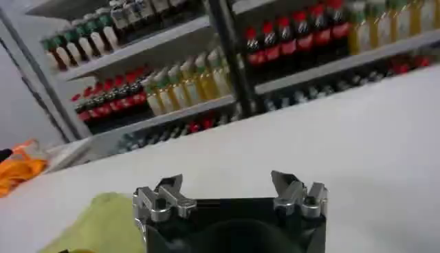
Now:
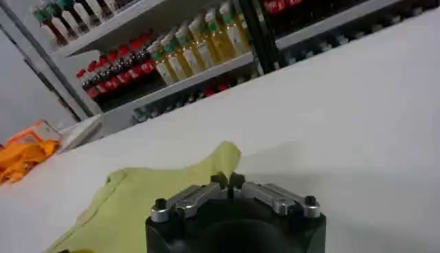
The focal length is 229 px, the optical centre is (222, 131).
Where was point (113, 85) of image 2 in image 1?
[105, 111]
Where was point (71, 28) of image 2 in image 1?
[73, 58]
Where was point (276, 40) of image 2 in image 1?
[255, 87]
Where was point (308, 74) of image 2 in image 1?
[267, 126]
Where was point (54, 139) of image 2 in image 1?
[42, 158]
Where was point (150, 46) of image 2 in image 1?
[144, 80]
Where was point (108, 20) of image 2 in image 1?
[109, 54]
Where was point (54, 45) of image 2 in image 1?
[54, 70]
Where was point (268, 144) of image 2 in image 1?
[226, 181]
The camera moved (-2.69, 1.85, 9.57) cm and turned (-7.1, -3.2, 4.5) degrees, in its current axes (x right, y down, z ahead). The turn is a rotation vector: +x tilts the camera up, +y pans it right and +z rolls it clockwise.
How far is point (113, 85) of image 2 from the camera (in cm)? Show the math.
In image 1: (105, 111)
Lens distortion: small
Corrected for the turn = (105, 111) rotated by (7.1, 3.2, -4.5) degrees = (117, 92)
Disparity in y = 92 - 85 = 7 px, too small to triangulate
Depth ≈ 111.1 cm
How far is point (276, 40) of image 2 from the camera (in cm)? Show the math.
In image 1: (255, 87)
Lens distortion: small
Corrected for the turn = (255, 87) rotated by (7.1, 3.2, -4.5) degrees = (265, 53)
Disparity in y = 53 - 40 = 13 px
Pixels from centre = 53 - 131 = -78 px
Depth = (focal length · move down - pixels from centre · move ahead) / disparity = (229 · 1.85 - (-78) · 9.57) / 13 = (423.65 - (-746.46)) / 13 = 1170.11 / 13 = 90.0 cm
